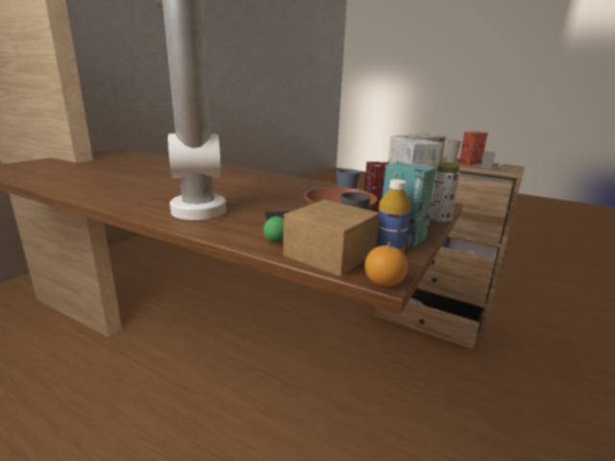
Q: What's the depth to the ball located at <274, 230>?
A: approx. 78.8 cm
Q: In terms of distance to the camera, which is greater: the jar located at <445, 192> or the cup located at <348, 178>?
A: the cup
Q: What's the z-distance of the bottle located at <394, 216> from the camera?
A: approx. 75.1 cm
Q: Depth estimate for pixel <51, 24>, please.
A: approx. 134.5 cm
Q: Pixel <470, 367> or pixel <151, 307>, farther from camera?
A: pixel <151, 307>
